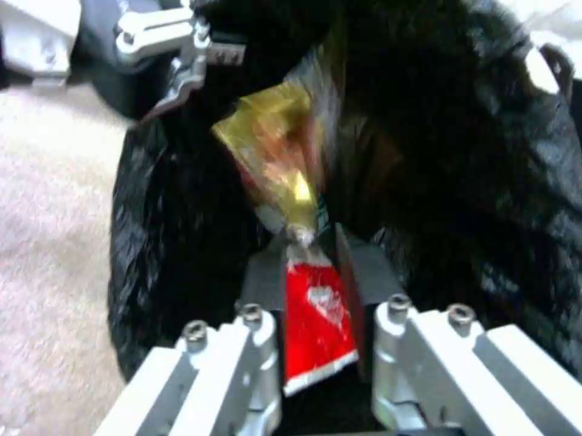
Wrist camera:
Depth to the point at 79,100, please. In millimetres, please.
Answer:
690 millimetres
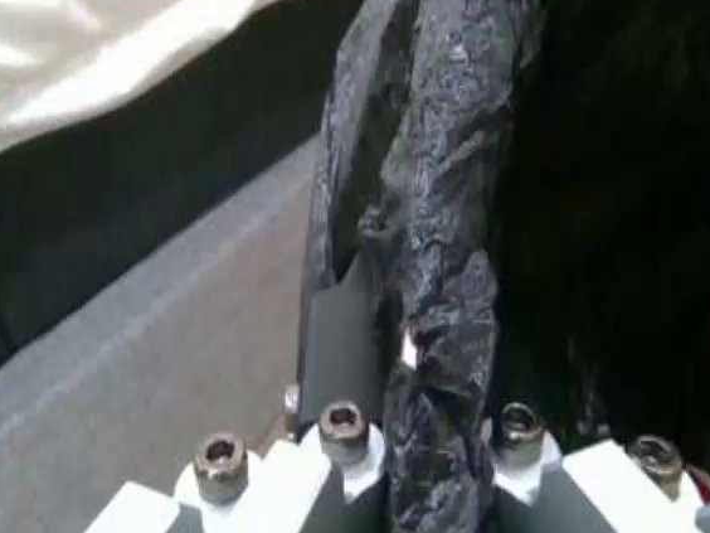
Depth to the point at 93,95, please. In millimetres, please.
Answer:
370 millimetres
